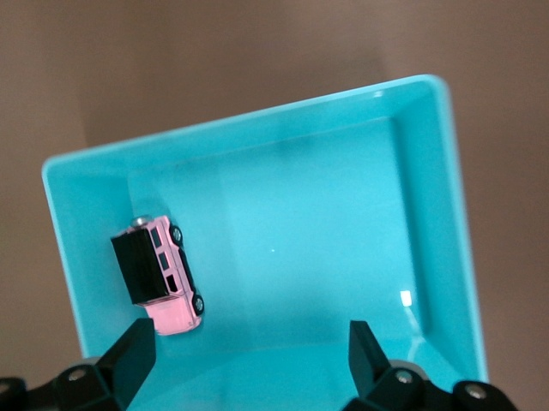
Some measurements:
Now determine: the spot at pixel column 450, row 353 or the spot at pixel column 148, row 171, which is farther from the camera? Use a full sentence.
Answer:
Between the spot at pixel column 450, row 353 and the spot at pixel column 148, row 171, the object deeper in the scene is the spot at pixel column 148, row 171.
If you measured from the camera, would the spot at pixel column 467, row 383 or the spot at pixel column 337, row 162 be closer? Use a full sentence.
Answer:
In the comparison between the spot at pixel column 467, row 383 and the spot at pixel column 337, row 162, the closer to the camera is the spot at pixel column 467, row 383.
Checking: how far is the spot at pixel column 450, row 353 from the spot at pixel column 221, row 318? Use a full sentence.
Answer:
The real-world distance between the spot at pixel column 450, row 353 and the spot at pixel column 221, row 318 is approximately 227 millimetres.
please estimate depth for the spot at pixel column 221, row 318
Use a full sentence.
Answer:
Relative to the camera, the spot at pixel column 221, row 318 sits at a depth of 369 millimetres.
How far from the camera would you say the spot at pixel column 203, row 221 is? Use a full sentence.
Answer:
Relative to the camera, the spot at pixel column 203, row 221 sits at a depth of 365 millimetres.
